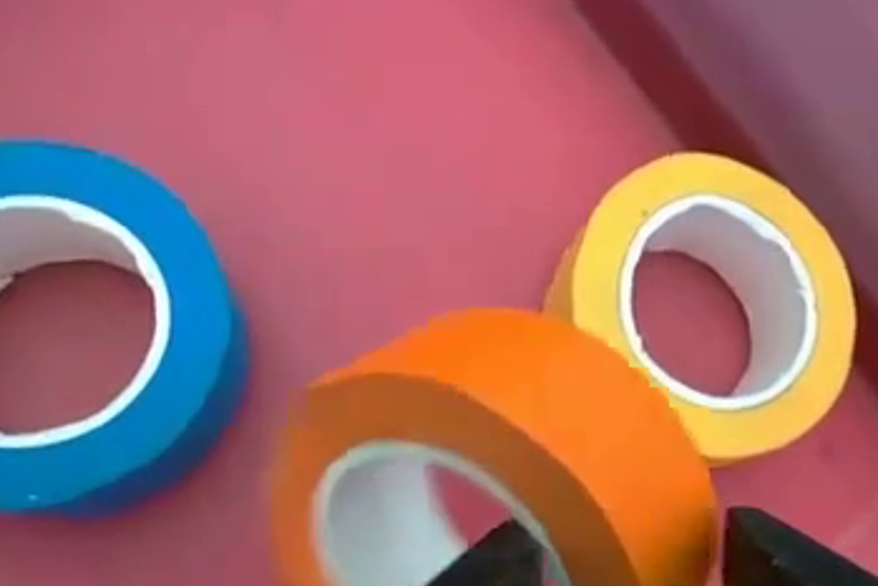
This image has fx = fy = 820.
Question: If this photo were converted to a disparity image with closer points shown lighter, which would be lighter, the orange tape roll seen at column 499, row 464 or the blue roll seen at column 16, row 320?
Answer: the orange tape roll

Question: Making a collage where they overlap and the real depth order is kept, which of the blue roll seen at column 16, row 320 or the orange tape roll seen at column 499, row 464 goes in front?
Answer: the orange tape roll

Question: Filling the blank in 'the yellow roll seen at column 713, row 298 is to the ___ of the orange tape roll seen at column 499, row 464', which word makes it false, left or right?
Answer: left

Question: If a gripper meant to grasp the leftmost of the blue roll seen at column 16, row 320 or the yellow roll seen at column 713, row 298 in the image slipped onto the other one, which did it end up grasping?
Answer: the yellow roll

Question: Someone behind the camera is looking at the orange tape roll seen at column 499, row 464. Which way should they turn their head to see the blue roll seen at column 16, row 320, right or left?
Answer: left

